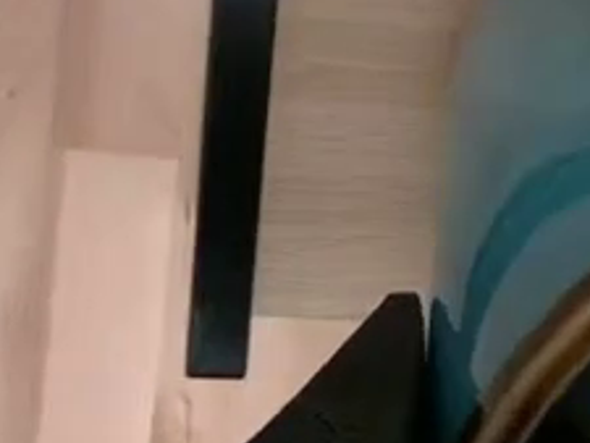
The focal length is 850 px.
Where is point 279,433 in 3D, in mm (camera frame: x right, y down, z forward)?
(-1, 17, 70)

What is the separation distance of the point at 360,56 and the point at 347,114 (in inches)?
0.50

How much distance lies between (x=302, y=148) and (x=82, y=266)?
0.558ft

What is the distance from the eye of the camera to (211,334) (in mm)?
154

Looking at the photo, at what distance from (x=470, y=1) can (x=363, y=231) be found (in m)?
0.056

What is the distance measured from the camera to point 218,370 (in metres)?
0.155

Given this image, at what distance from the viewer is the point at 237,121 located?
5.83 inches

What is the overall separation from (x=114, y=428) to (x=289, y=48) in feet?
0.699

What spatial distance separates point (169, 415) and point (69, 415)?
37mm

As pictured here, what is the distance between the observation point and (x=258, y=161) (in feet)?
0.492

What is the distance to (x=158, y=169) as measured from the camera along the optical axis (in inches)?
12.76

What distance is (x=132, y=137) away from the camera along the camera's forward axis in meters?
0.321

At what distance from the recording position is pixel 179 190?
32.6 cm

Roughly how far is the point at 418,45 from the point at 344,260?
50 mm

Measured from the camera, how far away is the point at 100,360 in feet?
1.107

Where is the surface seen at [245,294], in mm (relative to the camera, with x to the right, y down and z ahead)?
(-8, 13, 154)

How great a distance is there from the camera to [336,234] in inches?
7.37

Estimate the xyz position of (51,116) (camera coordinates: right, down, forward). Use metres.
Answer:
(-0.087, -0.038, 0.317)
